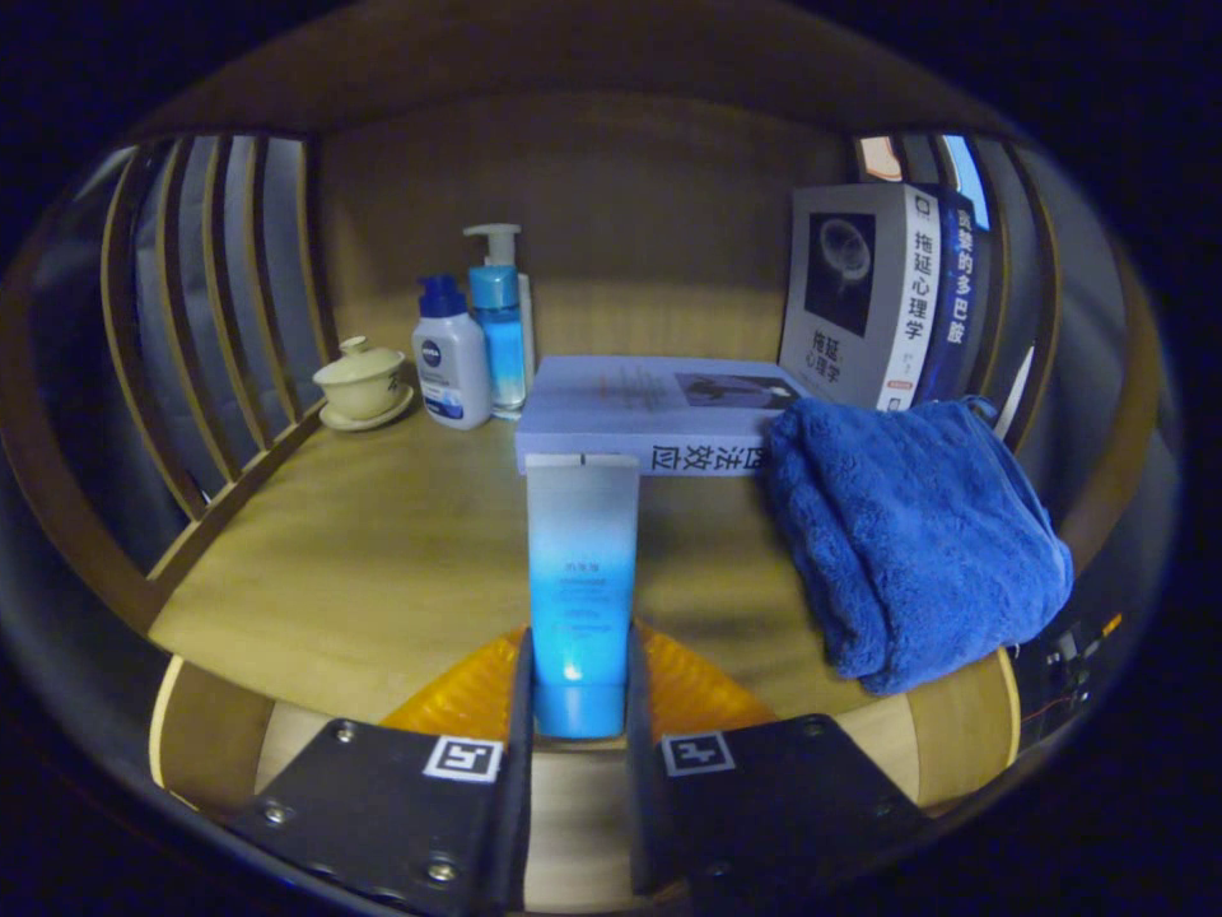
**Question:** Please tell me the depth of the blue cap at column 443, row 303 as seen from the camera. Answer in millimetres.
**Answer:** 267 millimetres

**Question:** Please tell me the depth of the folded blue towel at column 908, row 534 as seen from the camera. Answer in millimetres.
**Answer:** 129 millimetres

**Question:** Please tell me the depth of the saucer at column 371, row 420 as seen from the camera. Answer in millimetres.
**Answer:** 323 millimetres

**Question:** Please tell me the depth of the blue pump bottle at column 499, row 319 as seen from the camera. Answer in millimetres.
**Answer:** 292 millimetres

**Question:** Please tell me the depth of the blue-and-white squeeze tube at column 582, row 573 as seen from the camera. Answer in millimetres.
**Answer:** 123 millimetres

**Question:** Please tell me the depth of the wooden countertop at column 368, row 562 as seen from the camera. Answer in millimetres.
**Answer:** 205 millimetres

